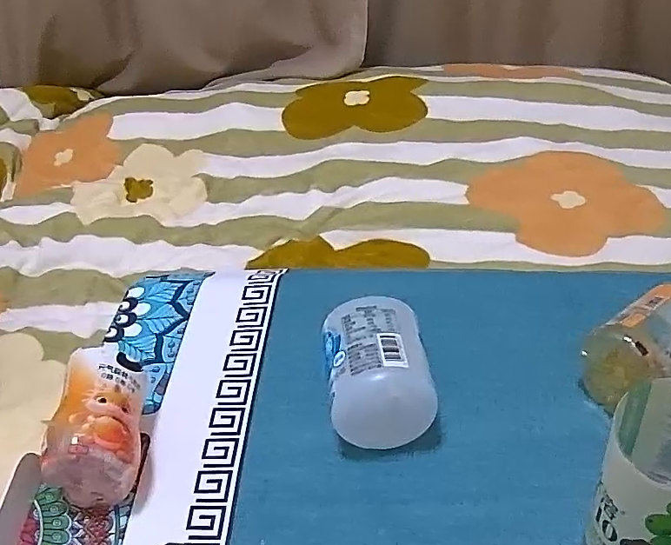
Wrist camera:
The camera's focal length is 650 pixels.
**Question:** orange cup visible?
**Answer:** yes

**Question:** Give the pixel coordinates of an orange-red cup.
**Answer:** (96, 432)

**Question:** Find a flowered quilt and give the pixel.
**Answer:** (329, 171)

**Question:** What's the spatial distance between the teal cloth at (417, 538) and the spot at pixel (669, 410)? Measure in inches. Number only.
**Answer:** 5.8

